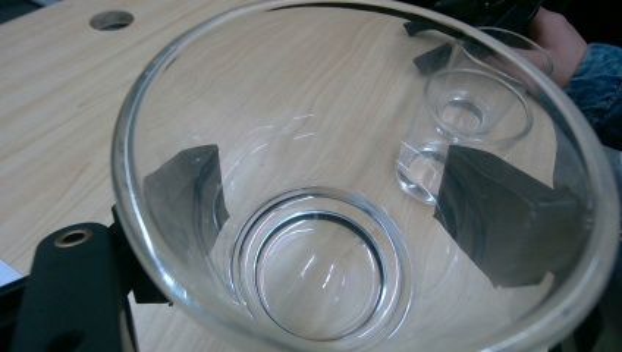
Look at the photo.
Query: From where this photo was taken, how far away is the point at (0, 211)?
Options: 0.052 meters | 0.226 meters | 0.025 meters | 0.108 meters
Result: 0.226 meters
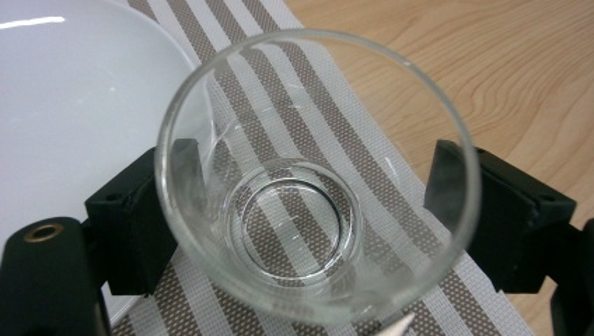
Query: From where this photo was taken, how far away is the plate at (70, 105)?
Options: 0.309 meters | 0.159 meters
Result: 0.159 meters
